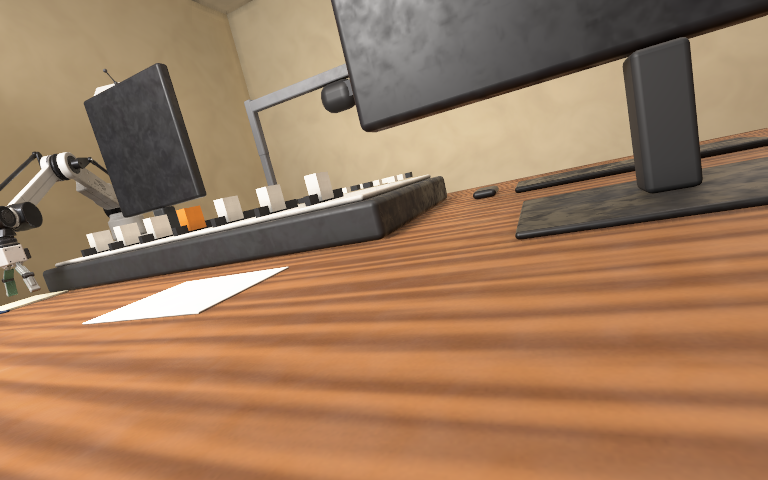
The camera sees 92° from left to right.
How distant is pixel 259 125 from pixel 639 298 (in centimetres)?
175.1

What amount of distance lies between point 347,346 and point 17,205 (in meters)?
1.525

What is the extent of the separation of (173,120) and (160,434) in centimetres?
141.2

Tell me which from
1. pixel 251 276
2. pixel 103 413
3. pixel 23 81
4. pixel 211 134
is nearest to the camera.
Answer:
pixel 103 413

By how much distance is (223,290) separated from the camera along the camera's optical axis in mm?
650

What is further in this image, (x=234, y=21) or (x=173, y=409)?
(x=234, y=21)

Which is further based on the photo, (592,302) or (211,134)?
(211,134)

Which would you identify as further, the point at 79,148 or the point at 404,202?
the point at 79,148

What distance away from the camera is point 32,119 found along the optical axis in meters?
2.368

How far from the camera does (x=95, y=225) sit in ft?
8.549

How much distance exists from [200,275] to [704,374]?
0.970 metres

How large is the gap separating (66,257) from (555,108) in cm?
379.7

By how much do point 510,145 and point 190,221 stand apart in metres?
2.906

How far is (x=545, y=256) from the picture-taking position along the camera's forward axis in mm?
423

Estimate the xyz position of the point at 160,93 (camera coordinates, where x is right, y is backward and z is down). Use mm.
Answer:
(-821, -1363, -538)

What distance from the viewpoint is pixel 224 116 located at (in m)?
3.843

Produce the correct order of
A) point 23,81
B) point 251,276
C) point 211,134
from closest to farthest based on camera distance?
point 251,276 < point 23,81 < point 211,134

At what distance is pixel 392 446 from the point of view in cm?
18.3

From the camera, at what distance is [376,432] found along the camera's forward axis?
19.6cm

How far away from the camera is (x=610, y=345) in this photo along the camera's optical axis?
8.79 inches

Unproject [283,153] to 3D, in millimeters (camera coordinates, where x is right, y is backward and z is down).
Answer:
(-1149, -4246, -989)

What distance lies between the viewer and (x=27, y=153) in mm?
2320

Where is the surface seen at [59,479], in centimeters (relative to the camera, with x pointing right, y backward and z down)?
(-19.3, -22.1, 14.3)
